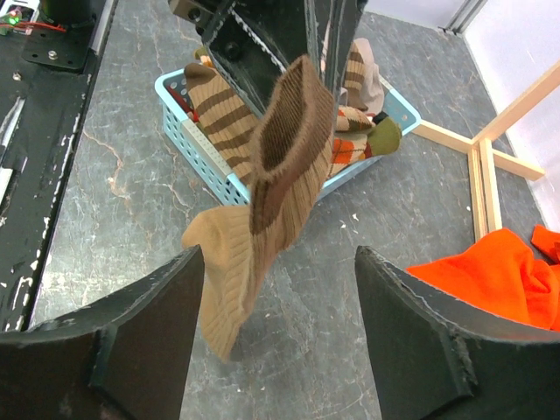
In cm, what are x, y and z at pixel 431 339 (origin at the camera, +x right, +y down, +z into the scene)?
(3.0, 2.6, 7.5)

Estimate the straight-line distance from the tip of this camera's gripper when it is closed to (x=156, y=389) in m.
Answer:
0.069

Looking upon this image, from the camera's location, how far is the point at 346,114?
15.97 inches

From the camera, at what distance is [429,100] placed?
0.688 metres

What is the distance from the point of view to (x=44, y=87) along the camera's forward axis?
464 mm

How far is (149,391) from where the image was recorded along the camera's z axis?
9.0cm

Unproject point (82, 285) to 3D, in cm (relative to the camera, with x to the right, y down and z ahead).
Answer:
(-19.3, 7.4, 37.0)

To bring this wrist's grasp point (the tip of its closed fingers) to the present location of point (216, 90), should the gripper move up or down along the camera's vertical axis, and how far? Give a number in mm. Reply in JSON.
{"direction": "up", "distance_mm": 141}

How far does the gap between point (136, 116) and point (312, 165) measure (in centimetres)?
40.6

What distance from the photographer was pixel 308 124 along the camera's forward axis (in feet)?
0.443

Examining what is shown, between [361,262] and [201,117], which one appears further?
[201,117]

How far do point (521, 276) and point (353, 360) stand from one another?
0.816 feet

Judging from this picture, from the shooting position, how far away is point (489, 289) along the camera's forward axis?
1.496 feet

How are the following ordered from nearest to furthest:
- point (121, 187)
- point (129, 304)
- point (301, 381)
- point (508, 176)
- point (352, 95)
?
point (129, 304) < point (301, 381) < point (121, 187) < point (352, 95) < point (508, 176)

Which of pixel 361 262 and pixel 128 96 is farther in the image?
pixel 128 96

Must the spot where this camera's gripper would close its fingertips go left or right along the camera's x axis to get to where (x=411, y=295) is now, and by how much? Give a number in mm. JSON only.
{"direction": "right", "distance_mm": 33}

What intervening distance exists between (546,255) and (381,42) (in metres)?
0.477

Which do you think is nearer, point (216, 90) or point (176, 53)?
point (216, 90)

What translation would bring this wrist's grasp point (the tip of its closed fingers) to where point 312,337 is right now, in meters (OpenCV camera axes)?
(0.036, 0.121, 0.260)

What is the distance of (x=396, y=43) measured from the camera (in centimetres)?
75.3

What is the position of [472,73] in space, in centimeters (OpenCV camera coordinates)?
(40.2, -28.3, 77.9)

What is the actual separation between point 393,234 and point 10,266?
0.437 meters

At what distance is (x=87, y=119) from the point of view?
18.22 inches

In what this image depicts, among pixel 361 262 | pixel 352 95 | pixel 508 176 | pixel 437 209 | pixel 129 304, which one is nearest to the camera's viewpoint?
pixel 129 304

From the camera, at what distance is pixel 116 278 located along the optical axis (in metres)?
0.382

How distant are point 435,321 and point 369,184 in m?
0.482

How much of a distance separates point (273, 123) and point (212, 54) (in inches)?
3.03
